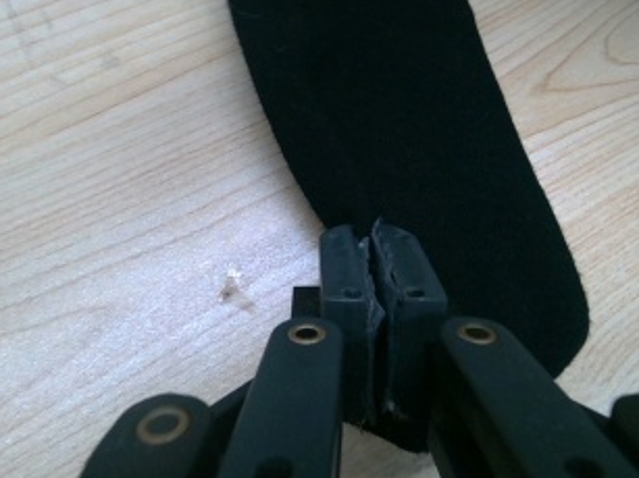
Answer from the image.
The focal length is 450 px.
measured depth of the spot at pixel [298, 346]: 6.9 centimetres
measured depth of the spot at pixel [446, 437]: 7.1 centimetres
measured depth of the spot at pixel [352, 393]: 7.7 centimetres
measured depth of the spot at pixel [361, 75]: 12.2 centimetres
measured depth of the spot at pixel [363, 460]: 9.6 centimetres
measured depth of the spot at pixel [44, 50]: 13.4 centimetres
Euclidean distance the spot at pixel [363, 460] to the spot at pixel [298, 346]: 4.3 centimetres
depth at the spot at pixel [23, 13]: 13.8 centimetres
